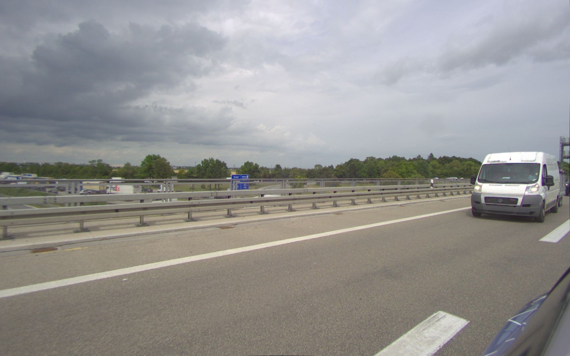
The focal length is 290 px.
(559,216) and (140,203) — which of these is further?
(559,216)

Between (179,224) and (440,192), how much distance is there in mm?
20731

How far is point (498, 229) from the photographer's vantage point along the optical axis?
8.15m

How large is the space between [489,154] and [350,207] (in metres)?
5.87

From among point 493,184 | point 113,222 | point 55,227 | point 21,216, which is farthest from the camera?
point 493,184

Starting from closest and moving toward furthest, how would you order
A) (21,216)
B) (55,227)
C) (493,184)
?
(21,216), (55,227), (493,184)

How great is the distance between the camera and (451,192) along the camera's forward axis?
73.9 ft

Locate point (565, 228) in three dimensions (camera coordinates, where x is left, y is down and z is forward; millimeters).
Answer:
(-8058, 1470, 8340)

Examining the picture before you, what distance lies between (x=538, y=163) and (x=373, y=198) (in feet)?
23.5

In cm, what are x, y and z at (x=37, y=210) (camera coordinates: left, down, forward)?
(512, 72, 621)

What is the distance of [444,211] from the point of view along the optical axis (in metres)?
12.3

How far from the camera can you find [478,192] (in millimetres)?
10719

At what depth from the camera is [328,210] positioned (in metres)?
11.5

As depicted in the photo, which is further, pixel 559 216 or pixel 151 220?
pixel 559 216

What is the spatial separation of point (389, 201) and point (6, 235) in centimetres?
1453

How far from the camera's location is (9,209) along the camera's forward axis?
6.88m

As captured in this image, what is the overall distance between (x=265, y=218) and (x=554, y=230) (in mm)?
8129

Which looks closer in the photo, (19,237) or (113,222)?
(19,237)

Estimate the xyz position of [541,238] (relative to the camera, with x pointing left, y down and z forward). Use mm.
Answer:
(-6202, 1463, 7006)

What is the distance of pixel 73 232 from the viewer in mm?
6753

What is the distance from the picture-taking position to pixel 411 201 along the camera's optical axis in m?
15.9

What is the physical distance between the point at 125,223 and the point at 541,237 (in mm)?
10477

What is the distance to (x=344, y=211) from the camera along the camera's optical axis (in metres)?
11.9
